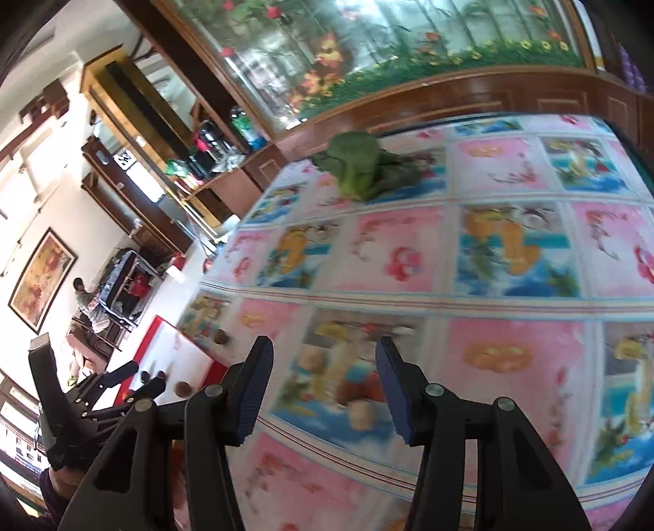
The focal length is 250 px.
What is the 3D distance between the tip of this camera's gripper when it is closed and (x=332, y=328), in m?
0.116

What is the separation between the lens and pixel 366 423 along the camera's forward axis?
0.159 meters

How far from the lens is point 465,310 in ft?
0.598

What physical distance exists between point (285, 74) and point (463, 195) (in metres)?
1.252

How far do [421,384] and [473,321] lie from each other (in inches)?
4.91

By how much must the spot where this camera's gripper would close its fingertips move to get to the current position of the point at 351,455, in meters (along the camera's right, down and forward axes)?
(0.019, 0.100, 0.027)

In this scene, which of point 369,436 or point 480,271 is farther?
point 480,271

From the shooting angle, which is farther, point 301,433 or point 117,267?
point 117,267

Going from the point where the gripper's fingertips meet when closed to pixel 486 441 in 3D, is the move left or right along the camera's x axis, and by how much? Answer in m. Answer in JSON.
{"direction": "right", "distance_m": 0.049}

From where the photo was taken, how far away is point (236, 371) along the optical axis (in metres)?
0.084

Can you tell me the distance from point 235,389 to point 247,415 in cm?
1.0

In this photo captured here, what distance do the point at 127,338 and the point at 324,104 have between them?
3.861 metres

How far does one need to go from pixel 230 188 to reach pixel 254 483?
1.675 metres

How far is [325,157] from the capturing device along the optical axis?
34.1 centimetres

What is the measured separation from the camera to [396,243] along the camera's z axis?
270mm

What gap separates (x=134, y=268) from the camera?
3005mm

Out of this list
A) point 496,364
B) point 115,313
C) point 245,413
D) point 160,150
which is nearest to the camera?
point 245,413

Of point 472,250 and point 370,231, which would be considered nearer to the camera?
point 472,250

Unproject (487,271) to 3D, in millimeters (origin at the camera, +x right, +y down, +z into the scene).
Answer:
(145, -5, 190)

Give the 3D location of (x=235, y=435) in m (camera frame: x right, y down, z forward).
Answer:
(-0.025, 0.045, 0.057)

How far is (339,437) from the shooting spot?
0.171 meters

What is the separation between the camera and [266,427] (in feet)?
0.676

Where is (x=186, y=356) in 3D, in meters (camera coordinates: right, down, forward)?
(-0.211, 0.123, 0.331)

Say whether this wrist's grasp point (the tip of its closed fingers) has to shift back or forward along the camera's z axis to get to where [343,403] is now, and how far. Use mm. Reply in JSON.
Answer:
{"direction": "forward", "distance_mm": 60}

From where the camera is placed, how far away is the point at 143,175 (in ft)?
10.633

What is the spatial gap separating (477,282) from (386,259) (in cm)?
10.2

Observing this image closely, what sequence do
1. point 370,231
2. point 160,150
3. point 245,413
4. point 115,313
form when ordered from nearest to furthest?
point 245,413 → point 370,231 → point 160,150 → point 115,313
